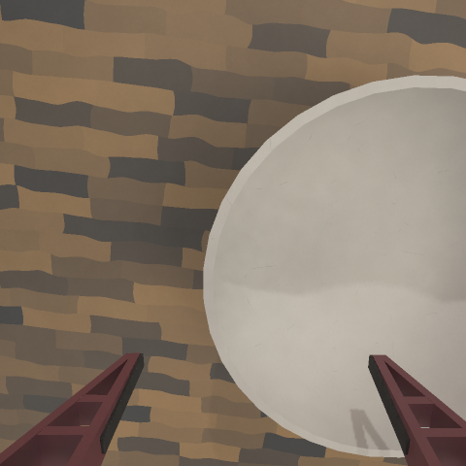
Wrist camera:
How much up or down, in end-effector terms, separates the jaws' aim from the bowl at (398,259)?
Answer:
0.020 metres up
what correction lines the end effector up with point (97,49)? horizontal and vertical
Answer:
0.055 metres to the left, 0.095 metres up
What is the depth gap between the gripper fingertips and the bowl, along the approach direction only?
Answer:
~0.036 metres
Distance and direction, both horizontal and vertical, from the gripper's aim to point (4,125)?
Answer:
0.093 metres to the left, 0.070 metres up
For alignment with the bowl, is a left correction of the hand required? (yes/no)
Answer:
no
